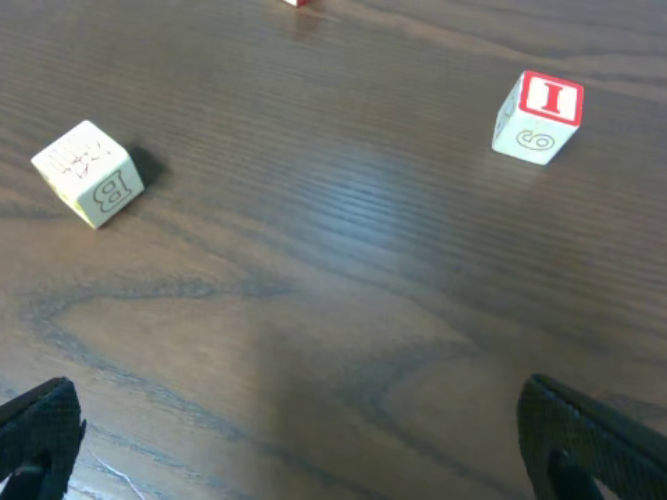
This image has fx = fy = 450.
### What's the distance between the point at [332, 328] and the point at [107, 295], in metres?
Straight line: 0.098 m.

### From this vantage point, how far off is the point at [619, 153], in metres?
It's about 0.255 m away.

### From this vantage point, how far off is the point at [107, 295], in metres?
0.187 m, roughly.

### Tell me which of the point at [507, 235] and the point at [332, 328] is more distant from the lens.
Looks like the point at [507, 235].

